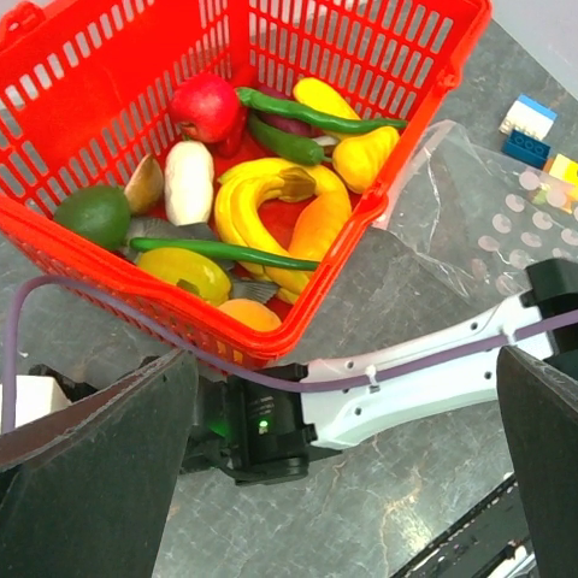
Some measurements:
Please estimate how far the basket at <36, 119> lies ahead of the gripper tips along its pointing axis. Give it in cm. 31.5
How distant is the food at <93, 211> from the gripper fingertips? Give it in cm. 43.5
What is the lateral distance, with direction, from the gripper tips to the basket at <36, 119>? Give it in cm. 26.5 left
